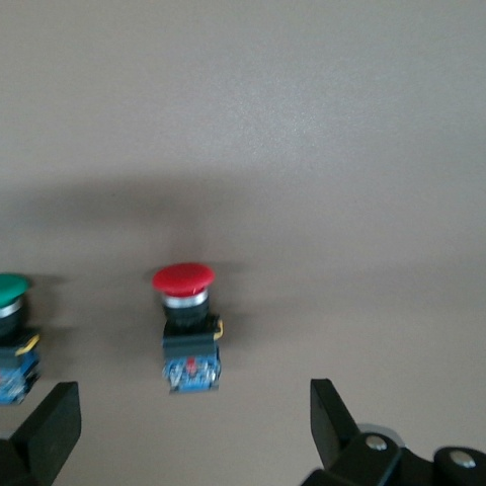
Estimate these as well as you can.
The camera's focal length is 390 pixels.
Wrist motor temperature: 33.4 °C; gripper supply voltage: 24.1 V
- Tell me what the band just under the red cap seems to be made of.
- Shiny metal, or metal-look plastic
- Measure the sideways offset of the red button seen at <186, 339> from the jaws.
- 1.0 cm left
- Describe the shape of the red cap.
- The red cap is round and domed, like a mushroom top.
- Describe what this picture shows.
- Two push buttons, one with a red cap and one with a green cap partly cut off at the left edge, lie on a plain grey surface, with black gripper fingers at the bottom of the view.
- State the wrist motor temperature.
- The wrist motor temperature is 33.4 °C.
